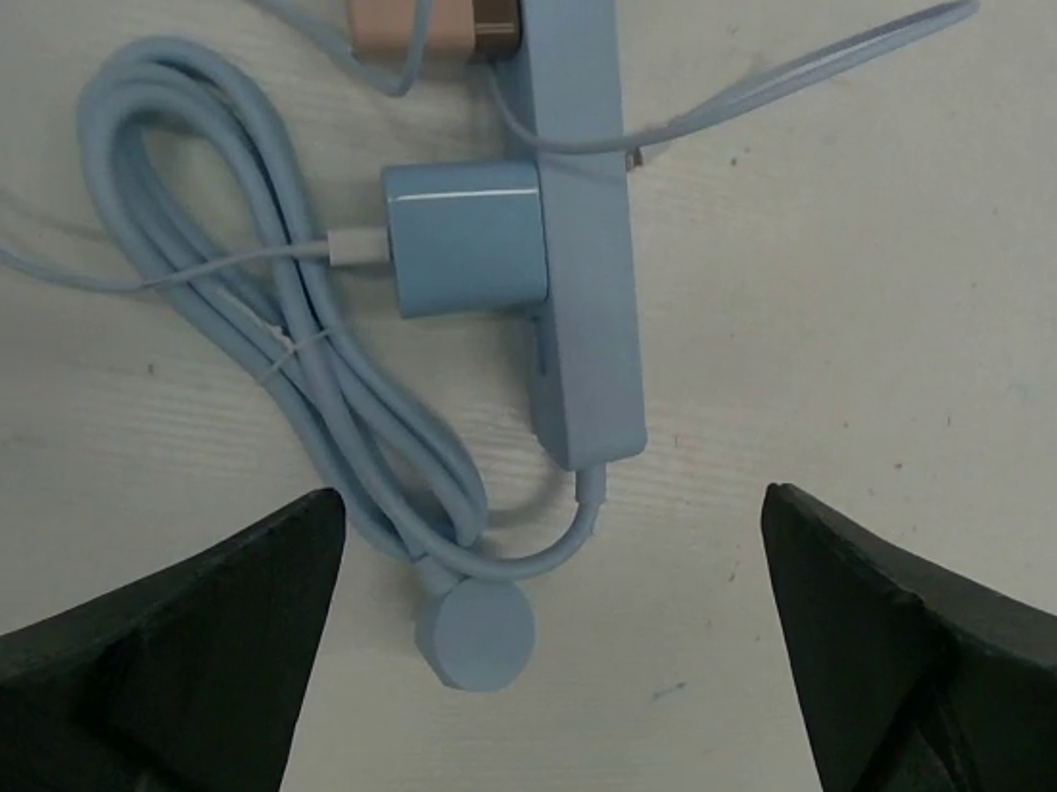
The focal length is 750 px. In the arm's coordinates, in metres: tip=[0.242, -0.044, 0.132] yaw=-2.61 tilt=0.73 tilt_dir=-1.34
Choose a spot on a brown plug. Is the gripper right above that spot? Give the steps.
Brown plug: pixel (474, 23)
Where the gripper would land: (481, 391)
Error right in the picture ~ -0.006 m
Error up in the picture ~ 0.109 m
Picture right, in the arm's axes = (cos(yaw), sin(yaw)) = (cos(-2.61), sin(-2.61)) = (-0.862, -0.507)
Picture up, in the arm's axes = (-sin(yaw), cos(yaw)) = (0.507, -0.862)
Move = error right * picture right + error up * picture up = -0.006 * (-0.862, -0.507) + 0.109 * (0.507, -0.862) = (0.060, -0.091) m
Goal = tip + move = (0.242, -0.044) + (0.060, -0.091) = (0.302, -0.135) m
Length of the move = sqrt(0.060**2 + (-0.091)**2) = 0.109 m
Lined up (within 0.02 m)? 0.109 >= 0.02, so no
